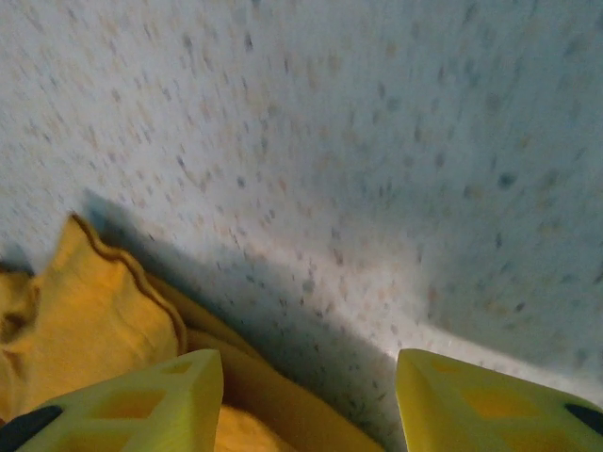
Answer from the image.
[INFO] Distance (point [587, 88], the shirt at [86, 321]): 18 cm
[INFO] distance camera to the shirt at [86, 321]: 15 cm
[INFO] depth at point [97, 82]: 13 cm
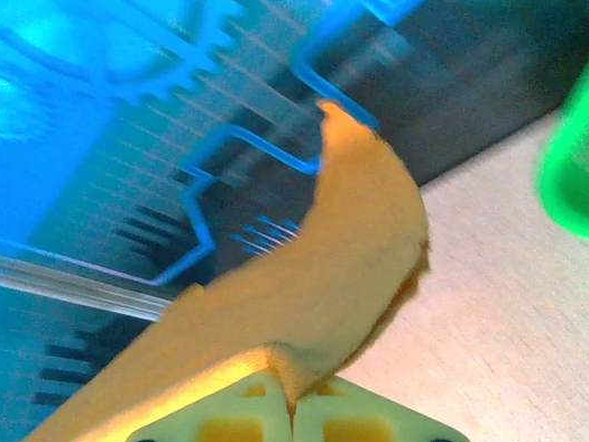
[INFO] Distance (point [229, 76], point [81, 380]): 66 cm
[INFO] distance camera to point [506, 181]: 54 cm
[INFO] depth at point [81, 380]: 82 cm
